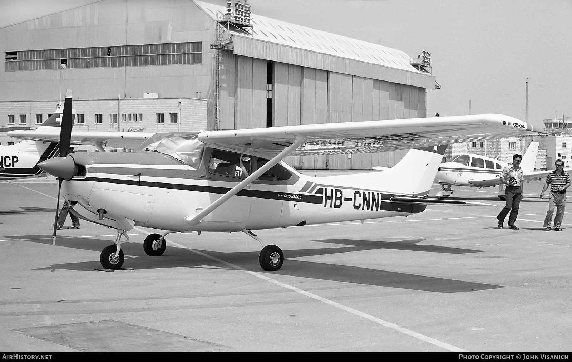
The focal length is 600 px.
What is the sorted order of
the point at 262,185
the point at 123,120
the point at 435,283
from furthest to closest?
the point at 123,120, the point at 262,185, the point at 435,283

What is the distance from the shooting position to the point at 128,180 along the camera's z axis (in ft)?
29.3

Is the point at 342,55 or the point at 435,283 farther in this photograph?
the point at 342,55

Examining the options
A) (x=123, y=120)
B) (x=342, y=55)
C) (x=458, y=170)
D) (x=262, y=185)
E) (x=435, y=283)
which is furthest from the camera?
(x=342, y=55)

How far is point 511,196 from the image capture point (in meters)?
16.7

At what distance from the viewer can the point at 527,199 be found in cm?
3038

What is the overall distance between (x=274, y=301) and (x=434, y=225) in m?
11.1

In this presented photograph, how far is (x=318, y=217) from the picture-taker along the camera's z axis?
11109mm

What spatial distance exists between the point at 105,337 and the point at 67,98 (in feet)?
17.1

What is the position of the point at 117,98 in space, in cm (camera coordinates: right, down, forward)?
(-1530, -743, 5419)

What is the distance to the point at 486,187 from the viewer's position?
4775 cm

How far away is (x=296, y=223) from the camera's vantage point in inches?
430

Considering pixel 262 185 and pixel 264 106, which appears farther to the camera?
pixel 264 106

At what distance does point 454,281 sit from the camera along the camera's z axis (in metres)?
8.79

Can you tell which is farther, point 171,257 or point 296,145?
point 171,257

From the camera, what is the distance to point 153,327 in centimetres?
589

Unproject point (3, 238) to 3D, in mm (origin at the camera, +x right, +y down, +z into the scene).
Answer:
(-6268, 1273, 13266)

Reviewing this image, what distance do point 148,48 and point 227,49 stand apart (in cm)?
788

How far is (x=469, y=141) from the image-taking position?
8.84 m

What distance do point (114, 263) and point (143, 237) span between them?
15.2ft

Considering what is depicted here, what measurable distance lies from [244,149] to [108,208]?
8.22ft

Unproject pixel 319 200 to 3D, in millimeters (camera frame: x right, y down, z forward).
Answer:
(617, 360, 11039)

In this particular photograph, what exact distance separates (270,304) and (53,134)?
8.37 meters
